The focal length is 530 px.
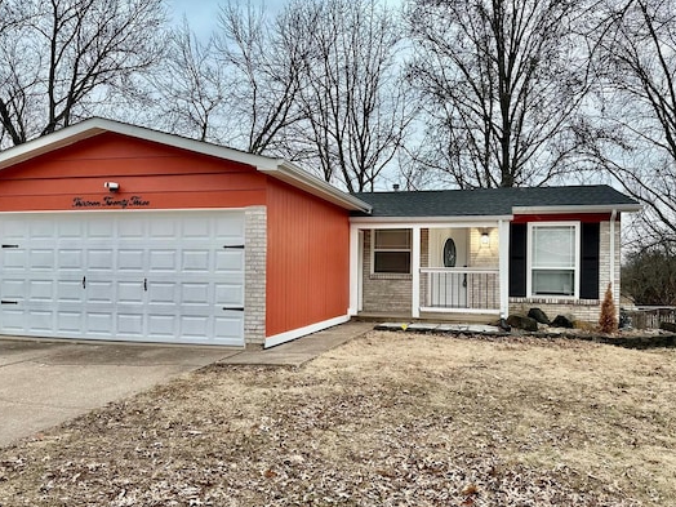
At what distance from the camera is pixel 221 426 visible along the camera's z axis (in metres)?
4.48

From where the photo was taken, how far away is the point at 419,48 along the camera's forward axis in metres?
21.0

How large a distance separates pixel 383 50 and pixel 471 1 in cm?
439

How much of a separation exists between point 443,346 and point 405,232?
16.5 feet

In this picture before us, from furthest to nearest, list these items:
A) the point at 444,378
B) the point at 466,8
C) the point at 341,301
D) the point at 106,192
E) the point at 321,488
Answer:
the point at 466,8 → the point at 341,301 → the point at 106,192 → the point at 444,378 → the point at 321,488

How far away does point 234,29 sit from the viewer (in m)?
21.7

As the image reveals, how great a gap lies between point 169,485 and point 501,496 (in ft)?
6.91

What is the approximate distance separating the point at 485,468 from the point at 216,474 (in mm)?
1882

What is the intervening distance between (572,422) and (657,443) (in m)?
0.69

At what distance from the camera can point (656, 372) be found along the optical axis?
720cm

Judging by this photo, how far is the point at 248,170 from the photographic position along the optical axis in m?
8.07

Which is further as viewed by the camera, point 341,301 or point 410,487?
point 341,301

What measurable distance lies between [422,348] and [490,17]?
51.9 ft

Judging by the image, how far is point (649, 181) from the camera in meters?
18.1

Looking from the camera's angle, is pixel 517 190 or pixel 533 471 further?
pixel 517 190

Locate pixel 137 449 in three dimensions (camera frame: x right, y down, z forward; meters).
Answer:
(-1.51, 1.48, 3.93)

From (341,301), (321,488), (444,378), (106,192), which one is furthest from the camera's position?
(341,301)

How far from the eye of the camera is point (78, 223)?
8920mm

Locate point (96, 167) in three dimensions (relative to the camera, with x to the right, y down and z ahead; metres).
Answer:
(-4.04, -1.44, 8.77)

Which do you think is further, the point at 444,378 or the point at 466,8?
the point at 466,8

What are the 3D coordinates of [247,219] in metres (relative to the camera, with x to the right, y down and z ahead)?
(-1.39, -0.51, 8.03)

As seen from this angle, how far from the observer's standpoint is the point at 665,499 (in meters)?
3.29

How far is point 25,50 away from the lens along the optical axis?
763 inches
